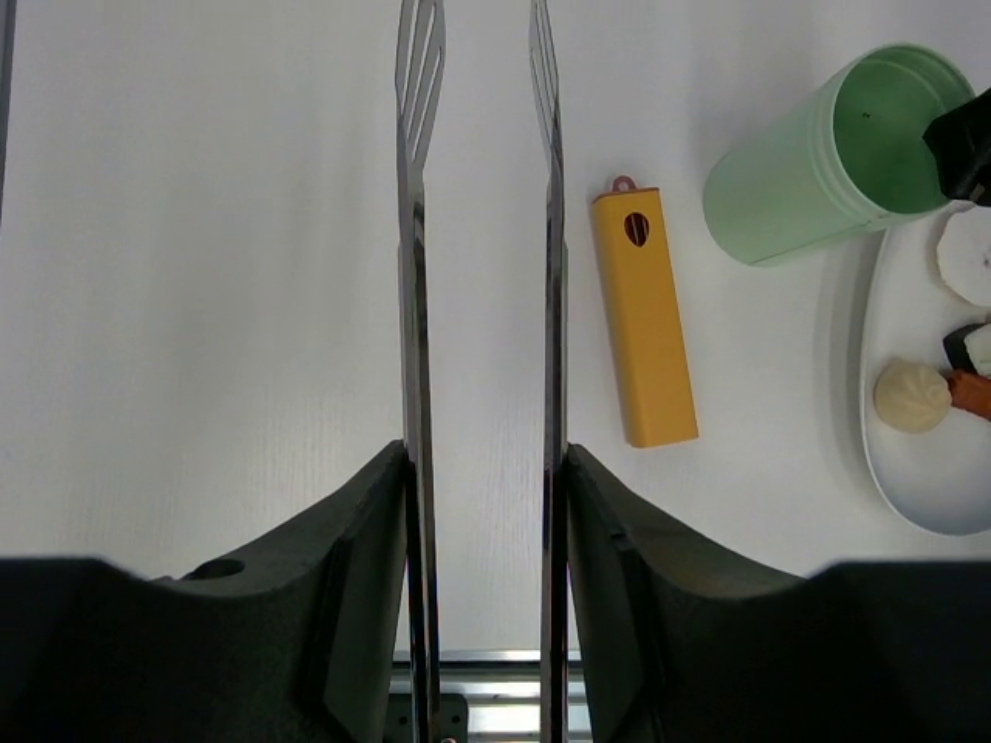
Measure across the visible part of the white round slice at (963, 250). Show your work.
Real span: about 7.6 cm
Opposite edges: (963, 211), (963, 299)
Span in pixels = 299 - 211 = 88 px
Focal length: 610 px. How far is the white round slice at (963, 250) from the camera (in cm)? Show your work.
Distance = focal length * real span / span in pixels = 610 * 7.6 / 88 = 52.7 cm
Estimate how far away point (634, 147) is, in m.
0.498
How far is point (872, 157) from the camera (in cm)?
40.2
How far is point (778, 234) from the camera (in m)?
0.437
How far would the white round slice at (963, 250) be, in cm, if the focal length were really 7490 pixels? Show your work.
Distance = focal length * real span / span in pixels = 7490 * 7.6 / 88 = 646.9 cm
